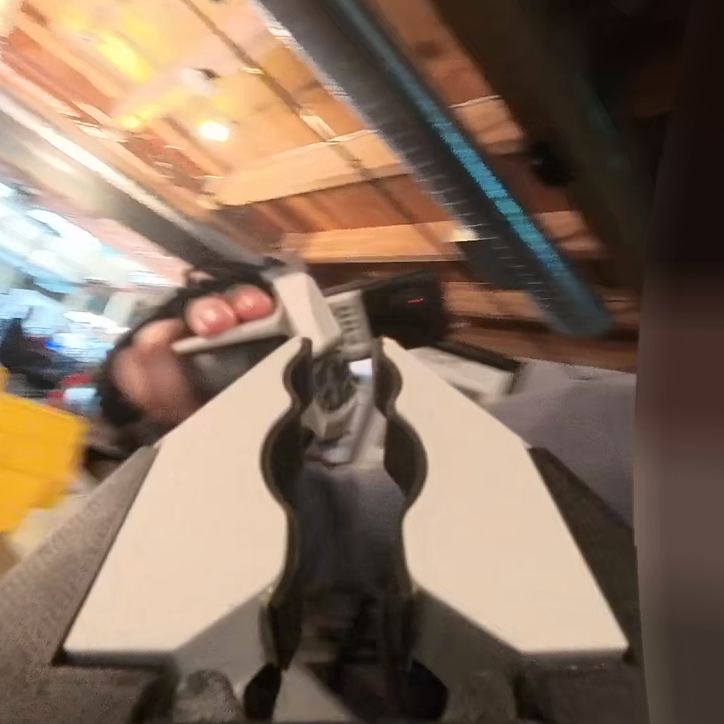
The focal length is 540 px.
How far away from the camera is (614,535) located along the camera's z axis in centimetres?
7.8

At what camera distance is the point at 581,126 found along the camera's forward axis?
2895 millimetres

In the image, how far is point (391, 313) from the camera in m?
0.312

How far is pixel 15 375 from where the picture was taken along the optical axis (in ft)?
14.510

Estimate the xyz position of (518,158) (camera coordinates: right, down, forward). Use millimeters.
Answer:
(1022, -1298, 3643)

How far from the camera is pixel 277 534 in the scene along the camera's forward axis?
77 millimetres

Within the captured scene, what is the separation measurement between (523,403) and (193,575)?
0.417 m

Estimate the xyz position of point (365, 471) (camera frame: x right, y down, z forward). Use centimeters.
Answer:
(0.4, 10.1, 47.9)

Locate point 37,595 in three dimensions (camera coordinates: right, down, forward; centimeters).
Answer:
(-4.2, 3.0, 6.7)

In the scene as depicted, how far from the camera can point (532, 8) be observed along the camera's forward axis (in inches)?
97.97

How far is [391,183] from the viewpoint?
4.693m

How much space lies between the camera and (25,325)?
15.658 feet

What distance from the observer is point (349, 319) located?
31.6 centimetres

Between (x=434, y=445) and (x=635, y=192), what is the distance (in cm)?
373.3
